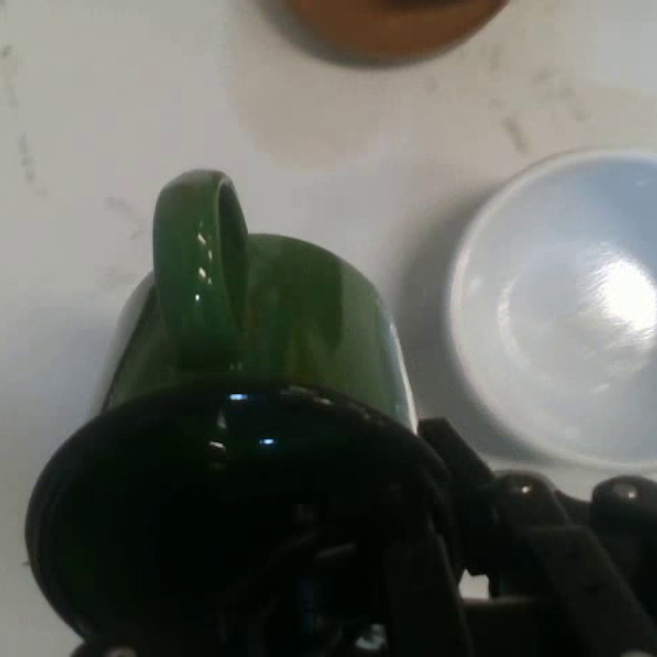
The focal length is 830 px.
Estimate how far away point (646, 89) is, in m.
0.429
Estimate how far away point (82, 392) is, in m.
0.465
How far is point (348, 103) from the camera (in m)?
0.447
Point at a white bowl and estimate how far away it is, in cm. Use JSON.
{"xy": [578, 308], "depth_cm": 42.5}
